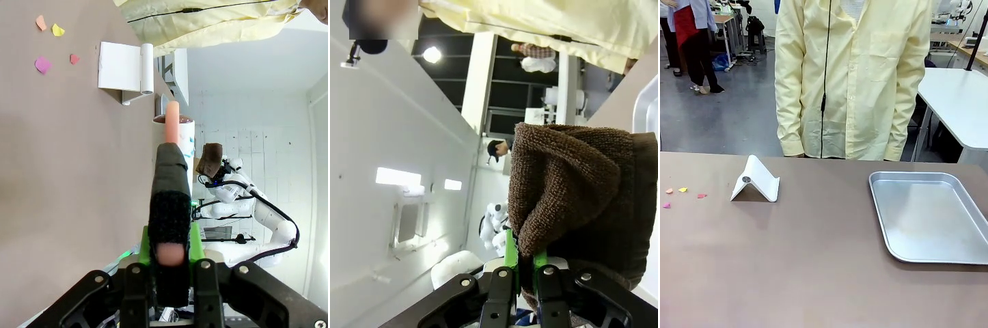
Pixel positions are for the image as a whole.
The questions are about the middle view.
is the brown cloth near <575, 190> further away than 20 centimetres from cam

no

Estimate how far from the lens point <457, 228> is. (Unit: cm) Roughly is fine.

525 centimetres from the camera.

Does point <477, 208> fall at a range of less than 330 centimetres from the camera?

no

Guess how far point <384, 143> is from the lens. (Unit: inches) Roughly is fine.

Looks like 99 inches.

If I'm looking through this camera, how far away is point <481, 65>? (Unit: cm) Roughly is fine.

About 612 centimetres from the camera.

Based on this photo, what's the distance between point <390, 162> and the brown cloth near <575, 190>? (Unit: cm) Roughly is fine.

Close to 282 centimetres.

